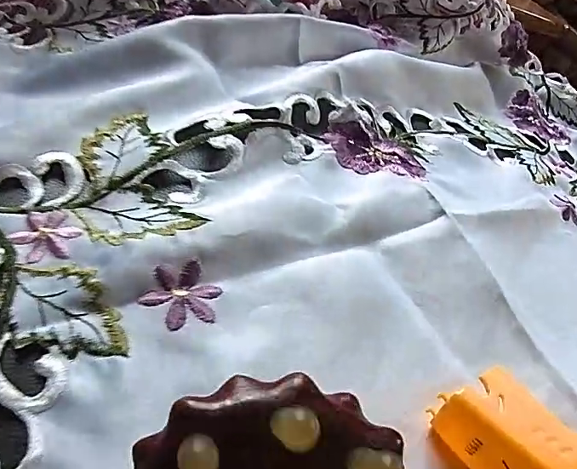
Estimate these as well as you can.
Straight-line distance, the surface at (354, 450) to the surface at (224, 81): 25 cm.
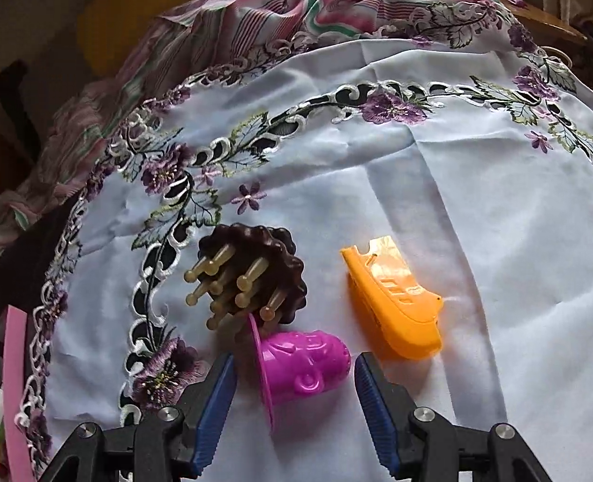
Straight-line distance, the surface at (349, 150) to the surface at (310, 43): 21 cm.
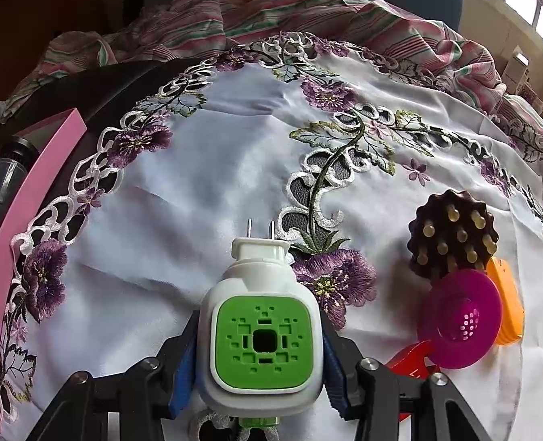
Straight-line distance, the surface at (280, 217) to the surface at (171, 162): 9 cm.
